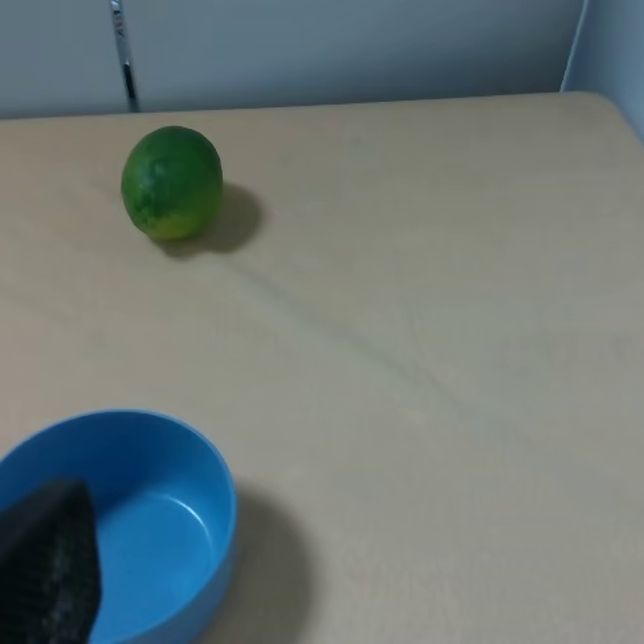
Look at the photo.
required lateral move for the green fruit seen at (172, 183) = left
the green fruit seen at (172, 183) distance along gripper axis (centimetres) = 41.0
